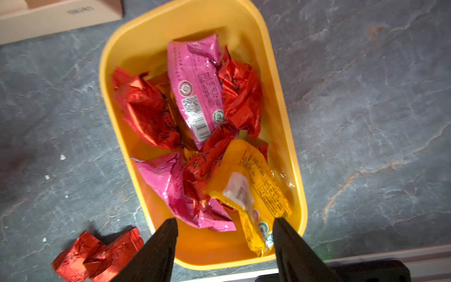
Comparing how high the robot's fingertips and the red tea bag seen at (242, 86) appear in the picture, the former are lower.
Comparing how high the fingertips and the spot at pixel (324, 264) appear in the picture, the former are higher.
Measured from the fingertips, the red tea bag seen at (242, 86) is 12.1 cm away.
